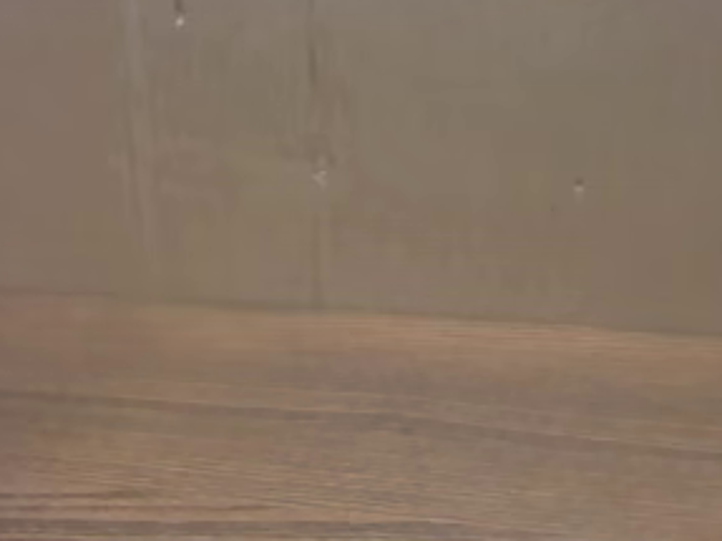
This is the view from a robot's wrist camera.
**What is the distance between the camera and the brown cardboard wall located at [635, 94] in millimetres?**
The brown cardboard wall located at [635, 94] sits about 559 millimeters away.

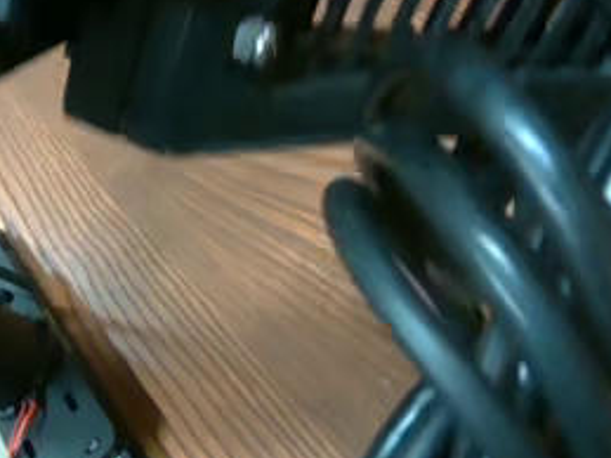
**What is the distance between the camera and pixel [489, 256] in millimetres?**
Pixel [489, 256] sits about 78 millimeters away.

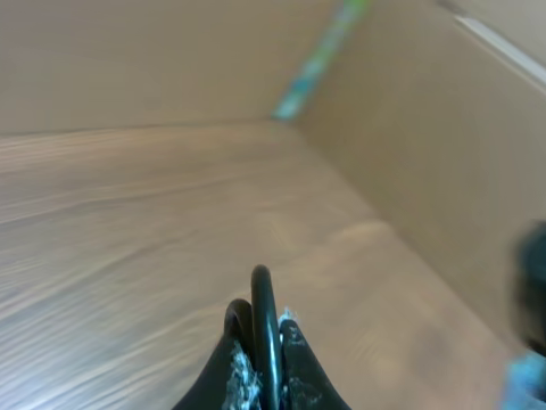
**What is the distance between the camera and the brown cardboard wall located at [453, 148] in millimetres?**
The brown cardboard wall located at [453, 148] sits about 801 millimeters away.

